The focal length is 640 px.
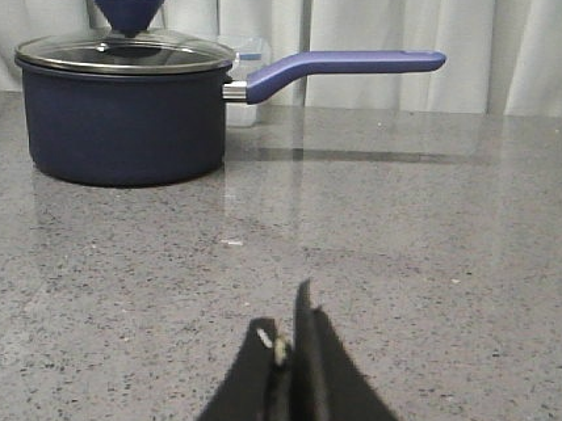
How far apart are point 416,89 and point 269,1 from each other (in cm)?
20.1

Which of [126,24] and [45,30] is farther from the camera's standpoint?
[45,30]

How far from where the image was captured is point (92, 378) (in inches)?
10.75

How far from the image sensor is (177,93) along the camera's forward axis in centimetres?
46.1

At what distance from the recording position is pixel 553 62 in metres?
0.744

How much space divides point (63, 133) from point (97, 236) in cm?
10.3

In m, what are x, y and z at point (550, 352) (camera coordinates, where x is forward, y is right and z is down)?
(0.308, 0.126, 0.066)

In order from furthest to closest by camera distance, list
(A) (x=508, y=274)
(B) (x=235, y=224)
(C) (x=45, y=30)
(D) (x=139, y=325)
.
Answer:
1. (C) (x=45, y=30)
2. (B) (x=235, y=224)
3. (A) (x=508, y=274)
4. (D) (x=139, y=325)

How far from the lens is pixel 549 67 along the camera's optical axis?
2.448 feet

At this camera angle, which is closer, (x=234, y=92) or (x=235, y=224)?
(x=235, y=224)

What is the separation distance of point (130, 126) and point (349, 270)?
0.623ft

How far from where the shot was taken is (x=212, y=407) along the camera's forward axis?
0.084m

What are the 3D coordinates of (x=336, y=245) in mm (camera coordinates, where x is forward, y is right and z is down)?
(406, 35, 22)

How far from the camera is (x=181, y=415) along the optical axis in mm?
255

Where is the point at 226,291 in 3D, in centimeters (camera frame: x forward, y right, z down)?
(34.5, -2.9, 4.3)

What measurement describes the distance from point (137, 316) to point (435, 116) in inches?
20.78

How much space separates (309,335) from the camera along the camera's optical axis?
0.103 metres

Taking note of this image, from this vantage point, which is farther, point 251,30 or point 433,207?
point 251,30

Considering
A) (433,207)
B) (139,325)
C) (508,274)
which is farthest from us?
(433,207)

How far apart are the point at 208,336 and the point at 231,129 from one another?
0.381m

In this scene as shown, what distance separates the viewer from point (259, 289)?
0.350 metres

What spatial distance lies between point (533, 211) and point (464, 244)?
94mm

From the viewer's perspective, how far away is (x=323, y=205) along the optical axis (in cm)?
46.9
